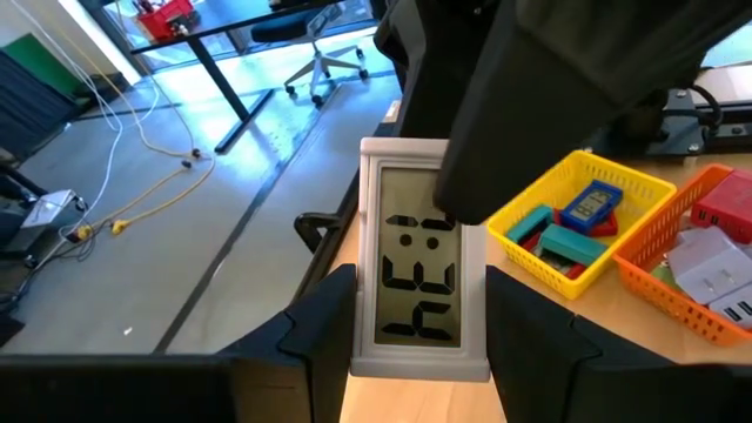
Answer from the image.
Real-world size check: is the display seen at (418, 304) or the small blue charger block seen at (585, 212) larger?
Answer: The small blue charger block
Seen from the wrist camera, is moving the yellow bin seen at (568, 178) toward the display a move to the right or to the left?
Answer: Left
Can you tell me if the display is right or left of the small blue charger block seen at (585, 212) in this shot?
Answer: Left
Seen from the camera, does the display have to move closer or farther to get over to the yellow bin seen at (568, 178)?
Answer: Farther
